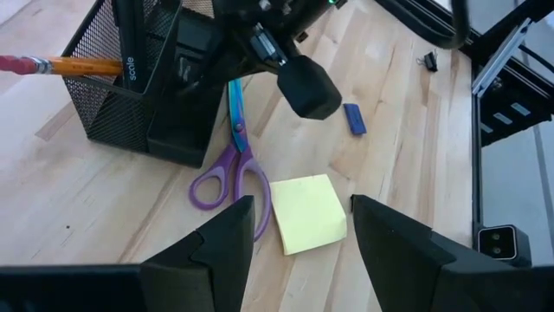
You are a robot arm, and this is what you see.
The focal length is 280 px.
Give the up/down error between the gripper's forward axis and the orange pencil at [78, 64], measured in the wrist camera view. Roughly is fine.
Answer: 2 inches up
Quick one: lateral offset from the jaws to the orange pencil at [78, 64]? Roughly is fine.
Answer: 6 inches left
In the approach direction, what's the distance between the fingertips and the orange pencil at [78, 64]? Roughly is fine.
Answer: around 4 inches
